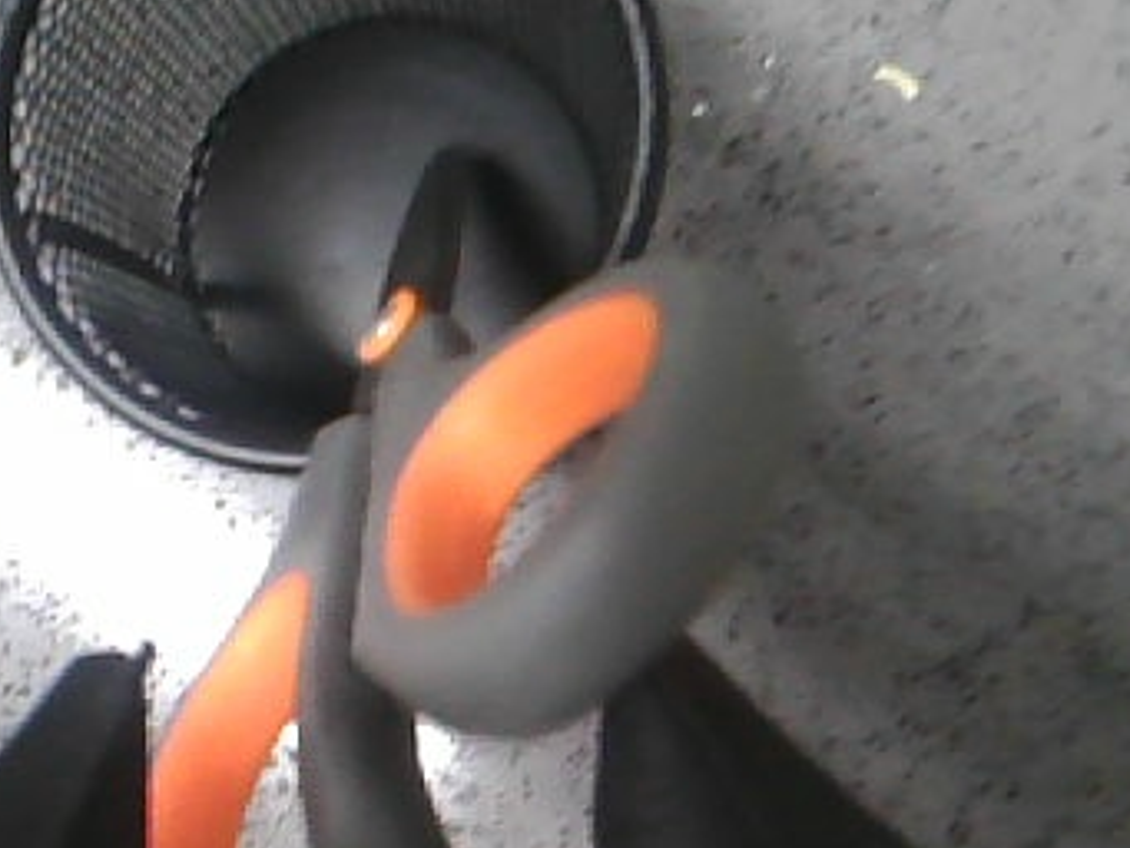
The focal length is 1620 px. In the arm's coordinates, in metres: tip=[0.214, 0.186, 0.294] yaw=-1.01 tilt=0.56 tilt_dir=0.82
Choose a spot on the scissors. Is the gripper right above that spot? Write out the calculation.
Scissors: pixel (389, 617)
Spot straight below the gripper: (393, 760)
Offset right in the image ~ 0.003 m
Offset up in the image ~ 0.010 m
Image right, in the arm's axes = (cos(yaw), sin(yaw)) = (cos(-1.01), sin(-1.01)) = (0.532, -0.847)
Image up, in the arm's axes = (-sin(yaw), cos(yaw)) = (0.847, 0.532)
Move = offset right * image right + offset up * image up = 0.003 * (0.532, -0.847) + 0.010 * (0.847, 0.532) = (0.010, 0.003) m
New position = tip + move = (0.214, 0.186) + (0.010, 0.003) = (0.224, 0.189) m
Distance to move = sqrt(0.010**2 + 0.003**2) = 0.010 m
Lined up (within 0.02 m)? 0.010 < 0.02, so yes
